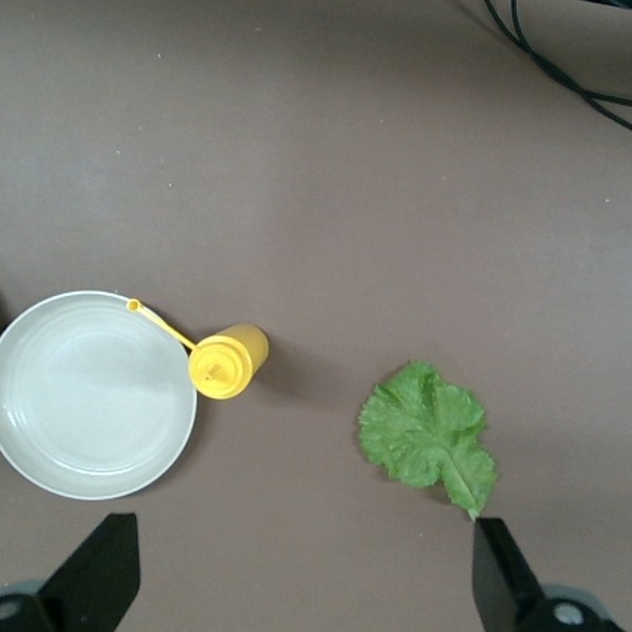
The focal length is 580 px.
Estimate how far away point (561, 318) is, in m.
0.576
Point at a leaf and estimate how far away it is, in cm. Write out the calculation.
Location: (422, 424)
Edges: (367, 399), (493, 462)
Size in the image = sqrt((493 - 367)**2 + (462 - 399)**2) = 141 px
Physical size ~ 14.1 cm
Depth = focal length * physical size / size in the image = 580 * 14.1 / 141 = 58.0 cm
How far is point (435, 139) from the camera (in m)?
0.560
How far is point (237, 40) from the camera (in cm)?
54.7
